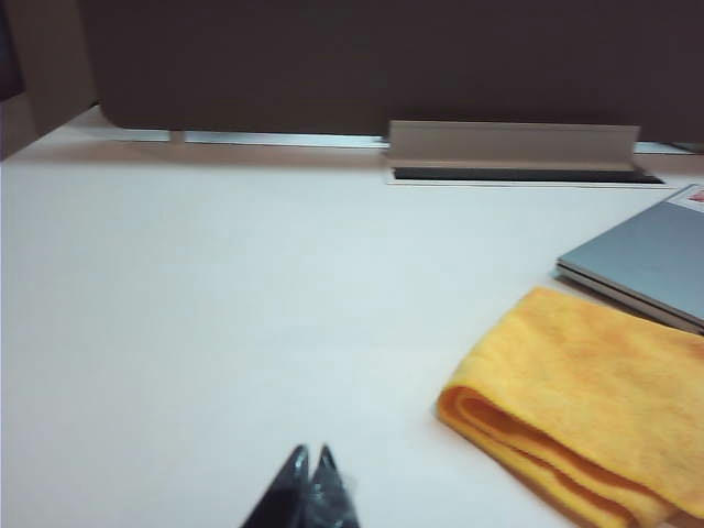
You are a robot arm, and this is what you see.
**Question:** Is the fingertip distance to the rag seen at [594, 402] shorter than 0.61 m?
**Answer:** Yes.

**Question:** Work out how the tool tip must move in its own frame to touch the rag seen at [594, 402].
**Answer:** Right: 0.149 m, down: 0.141 m, forward: 0.163 m.

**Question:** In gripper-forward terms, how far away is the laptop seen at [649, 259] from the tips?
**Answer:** Approx. 0.334 m.

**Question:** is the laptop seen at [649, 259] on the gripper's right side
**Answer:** Yes.

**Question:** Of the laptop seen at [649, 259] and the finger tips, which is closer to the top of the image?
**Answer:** The laptop seen at [649, 259].

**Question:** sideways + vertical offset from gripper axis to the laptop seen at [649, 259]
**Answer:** Right: 0.264 m, down: 0.134 m.

